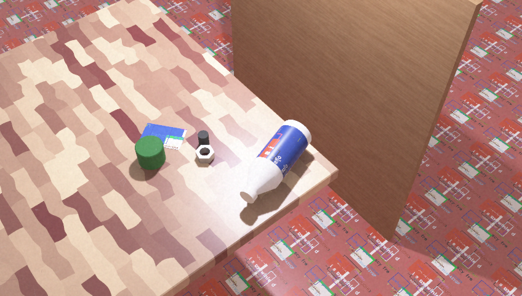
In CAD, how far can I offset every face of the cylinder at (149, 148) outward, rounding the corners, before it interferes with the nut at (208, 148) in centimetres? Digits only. 5.9
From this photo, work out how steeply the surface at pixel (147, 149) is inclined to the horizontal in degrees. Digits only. 0
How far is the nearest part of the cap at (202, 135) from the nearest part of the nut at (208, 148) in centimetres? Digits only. 0.6
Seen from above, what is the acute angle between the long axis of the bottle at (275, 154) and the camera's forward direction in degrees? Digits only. 32
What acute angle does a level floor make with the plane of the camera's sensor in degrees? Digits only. 38
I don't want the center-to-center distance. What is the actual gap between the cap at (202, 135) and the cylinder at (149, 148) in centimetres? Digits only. 6.9
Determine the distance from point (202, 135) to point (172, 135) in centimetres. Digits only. 7.4
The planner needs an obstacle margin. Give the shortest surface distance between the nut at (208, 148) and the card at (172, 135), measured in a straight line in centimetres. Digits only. 3.9
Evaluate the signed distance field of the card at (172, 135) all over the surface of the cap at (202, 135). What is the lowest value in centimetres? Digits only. 3.3
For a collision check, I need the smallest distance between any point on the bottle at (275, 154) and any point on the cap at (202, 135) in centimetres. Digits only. 11.1
